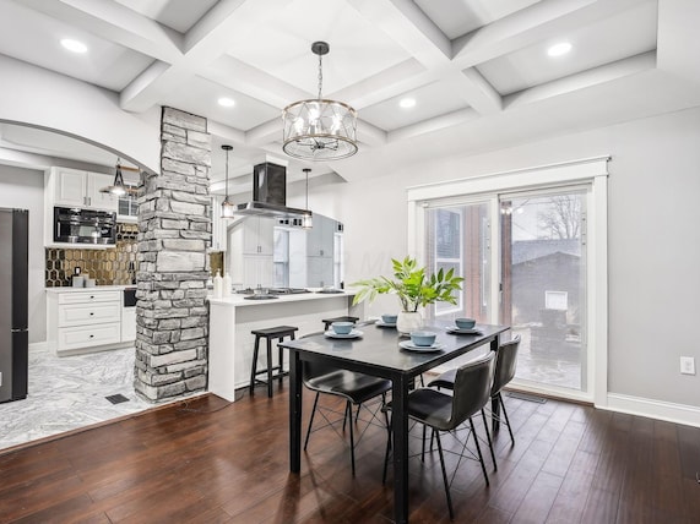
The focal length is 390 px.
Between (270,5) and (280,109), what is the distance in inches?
56.9

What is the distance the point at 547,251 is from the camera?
3.87m

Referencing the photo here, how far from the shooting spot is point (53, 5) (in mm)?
2026

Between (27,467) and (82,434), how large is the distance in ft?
1.54

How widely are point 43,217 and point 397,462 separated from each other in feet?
20.0

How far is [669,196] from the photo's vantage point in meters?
3.16

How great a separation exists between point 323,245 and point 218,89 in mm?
5095

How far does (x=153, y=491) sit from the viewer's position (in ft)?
7.03

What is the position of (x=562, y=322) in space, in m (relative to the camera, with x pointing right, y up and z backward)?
(2.05, -0.59, -3.80)

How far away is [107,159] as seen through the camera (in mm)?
5459

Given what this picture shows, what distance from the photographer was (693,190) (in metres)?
3.07

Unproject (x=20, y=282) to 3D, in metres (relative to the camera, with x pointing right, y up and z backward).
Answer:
(-3.03, -0.19, -3.51)

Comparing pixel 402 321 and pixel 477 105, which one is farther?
pixel 477 105

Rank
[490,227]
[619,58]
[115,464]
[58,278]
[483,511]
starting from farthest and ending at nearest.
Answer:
[58,278] > [490,227] > [619,58] > [115,464] > [483,511]

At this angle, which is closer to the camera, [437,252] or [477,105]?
[477,105]

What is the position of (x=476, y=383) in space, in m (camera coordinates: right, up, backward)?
(0.66, -0.64, -2.05)

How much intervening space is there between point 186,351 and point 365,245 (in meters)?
2.52

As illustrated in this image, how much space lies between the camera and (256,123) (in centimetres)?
402

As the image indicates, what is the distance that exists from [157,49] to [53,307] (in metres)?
4.29

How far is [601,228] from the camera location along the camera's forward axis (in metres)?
3.44

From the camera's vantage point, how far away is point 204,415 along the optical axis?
10.6 ft

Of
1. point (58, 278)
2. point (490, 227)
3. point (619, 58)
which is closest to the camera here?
point (619, 58)
